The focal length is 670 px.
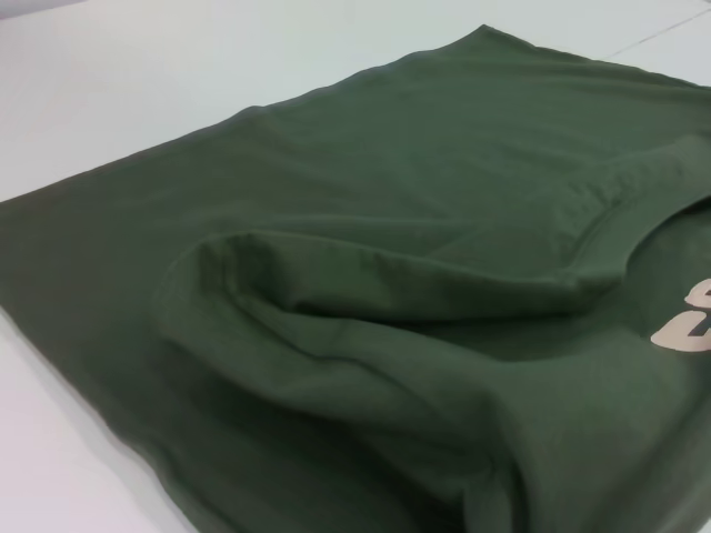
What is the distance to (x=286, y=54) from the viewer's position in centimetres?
64.8

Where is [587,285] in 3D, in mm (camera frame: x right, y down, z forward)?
(113, 7, 322)

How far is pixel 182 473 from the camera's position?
10.13 inches

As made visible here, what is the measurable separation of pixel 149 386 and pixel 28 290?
0.109 meters

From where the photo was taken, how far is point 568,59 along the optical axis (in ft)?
2.017

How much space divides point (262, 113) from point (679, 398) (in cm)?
37.9

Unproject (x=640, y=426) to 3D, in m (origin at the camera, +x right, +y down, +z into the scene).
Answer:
(0.104, 0.056, 0.243)

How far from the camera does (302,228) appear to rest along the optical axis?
0.401 meters

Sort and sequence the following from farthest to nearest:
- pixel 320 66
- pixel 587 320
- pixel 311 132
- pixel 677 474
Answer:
pixel 320 66 → pixel 311 132 → pixel 587 320 → pixel 677 474

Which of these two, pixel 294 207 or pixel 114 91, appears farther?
pixel 114 91

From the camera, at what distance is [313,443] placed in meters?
0.258

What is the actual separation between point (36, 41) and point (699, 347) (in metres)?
0.676

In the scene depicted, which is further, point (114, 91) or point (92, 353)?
point (114, 91)

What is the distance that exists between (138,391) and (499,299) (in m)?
0.168

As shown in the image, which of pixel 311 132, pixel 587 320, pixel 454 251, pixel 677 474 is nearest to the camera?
pixel 677 474

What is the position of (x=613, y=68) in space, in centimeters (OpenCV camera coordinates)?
(22.8, -17.4, 58.7)

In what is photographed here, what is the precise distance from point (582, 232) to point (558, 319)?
0.071m

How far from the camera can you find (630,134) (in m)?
0.490

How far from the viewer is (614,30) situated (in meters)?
0.679

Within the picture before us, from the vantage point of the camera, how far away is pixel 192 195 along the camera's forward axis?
43.6 centimetres

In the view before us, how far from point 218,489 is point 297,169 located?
0.260 meters

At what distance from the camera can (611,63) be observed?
1.951 ft

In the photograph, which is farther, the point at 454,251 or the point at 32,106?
the point at 32,106
